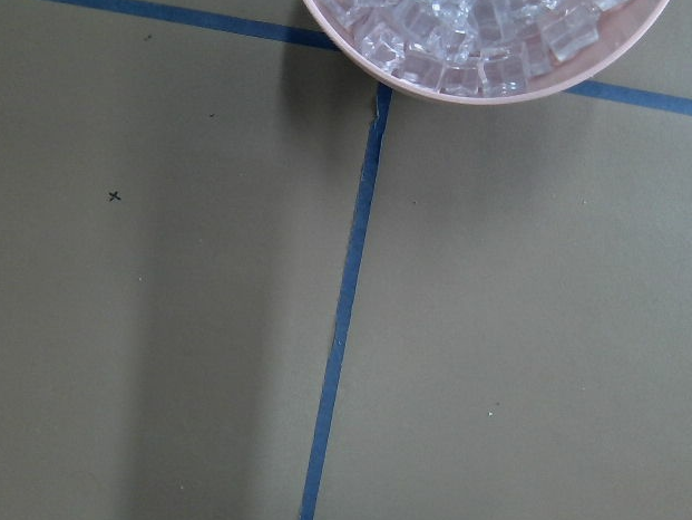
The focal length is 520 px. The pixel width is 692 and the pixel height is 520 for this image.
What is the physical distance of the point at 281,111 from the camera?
0.342m

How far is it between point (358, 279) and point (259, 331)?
7.7 cm

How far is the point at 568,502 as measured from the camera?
364 mm

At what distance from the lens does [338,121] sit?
1.125 feet

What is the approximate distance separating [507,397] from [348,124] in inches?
8.53

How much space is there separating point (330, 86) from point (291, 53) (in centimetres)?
3.4

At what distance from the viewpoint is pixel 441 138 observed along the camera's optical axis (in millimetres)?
343

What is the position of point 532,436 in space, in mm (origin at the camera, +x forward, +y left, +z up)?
(360, -130, -123)

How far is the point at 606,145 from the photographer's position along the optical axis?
34.3 cm

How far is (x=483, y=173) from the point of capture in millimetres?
345

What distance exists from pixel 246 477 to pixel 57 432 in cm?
13.7

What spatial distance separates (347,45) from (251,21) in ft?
0.375

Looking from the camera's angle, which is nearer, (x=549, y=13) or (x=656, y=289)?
(x=549, y=13)

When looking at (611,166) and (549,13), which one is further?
(611,166)

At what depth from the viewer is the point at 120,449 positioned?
36.3 cm

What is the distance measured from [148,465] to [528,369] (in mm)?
274

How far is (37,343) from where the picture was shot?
357 millimetres

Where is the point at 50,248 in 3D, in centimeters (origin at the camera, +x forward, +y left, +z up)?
(35.1, 20.2, 0.8)

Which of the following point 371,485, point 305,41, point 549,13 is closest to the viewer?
point 549,13

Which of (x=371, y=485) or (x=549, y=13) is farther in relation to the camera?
(x=371, y=485)

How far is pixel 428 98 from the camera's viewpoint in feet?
0.840

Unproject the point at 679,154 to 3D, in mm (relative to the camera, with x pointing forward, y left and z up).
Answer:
(343, -223, 71)

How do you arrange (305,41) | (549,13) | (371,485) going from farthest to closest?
(371,485)
(305,41)
(549,13)
